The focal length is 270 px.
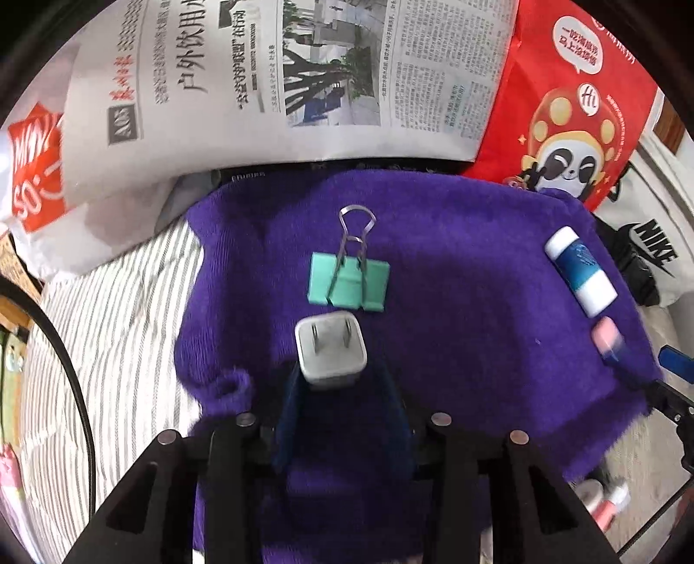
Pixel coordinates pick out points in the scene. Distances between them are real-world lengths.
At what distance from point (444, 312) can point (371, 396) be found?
67 millimetres

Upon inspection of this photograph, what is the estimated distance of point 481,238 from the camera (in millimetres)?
185

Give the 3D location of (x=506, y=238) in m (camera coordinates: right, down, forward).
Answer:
(0.138, -0.053, 0.189)

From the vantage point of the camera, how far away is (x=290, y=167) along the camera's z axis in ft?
0.51

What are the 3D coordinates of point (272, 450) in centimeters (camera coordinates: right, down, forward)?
(-2.0, 4.4, 6.8)

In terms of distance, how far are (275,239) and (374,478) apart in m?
0.14

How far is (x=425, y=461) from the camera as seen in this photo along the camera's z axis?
0.06 metres

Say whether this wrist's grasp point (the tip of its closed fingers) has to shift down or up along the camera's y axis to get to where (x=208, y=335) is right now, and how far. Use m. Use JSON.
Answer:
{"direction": "up", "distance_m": 0.020}

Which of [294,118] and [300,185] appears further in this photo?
[300,185]

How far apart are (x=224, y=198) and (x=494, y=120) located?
0.678 feet

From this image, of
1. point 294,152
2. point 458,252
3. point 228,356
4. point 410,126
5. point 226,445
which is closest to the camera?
point 226,445

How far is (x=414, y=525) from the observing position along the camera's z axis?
91mm

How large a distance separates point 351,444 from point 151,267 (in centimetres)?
18.1

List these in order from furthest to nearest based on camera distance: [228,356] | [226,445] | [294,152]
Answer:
[294,152]
[228,356]
[226,445]

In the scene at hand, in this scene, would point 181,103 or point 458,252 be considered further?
point 458,252

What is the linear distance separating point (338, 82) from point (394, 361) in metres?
0.16

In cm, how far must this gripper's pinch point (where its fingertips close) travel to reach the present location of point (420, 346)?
4.5

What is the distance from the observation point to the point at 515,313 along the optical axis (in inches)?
6.07

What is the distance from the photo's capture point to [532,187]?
19.0 cm

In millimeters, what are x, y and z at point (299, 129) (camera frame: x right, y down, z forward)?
(-24, -95, 124)

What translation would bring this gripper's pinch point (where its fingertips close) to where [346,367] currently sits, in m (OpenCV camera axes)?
(0.002, -0.009, -0.027)

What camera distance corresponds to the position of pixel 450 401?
125 millimetres

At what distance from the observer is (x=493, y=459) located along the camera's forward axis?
61 mm

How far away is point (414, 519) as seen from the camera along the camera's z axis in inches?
3.63

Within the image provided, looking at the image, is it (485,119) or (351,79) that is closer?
(351,79)

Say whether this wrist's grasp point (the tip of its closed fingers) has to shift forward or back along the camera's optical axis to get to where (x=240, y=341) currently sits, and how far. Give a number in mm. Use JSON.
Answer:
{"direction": "back", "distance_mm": 18}
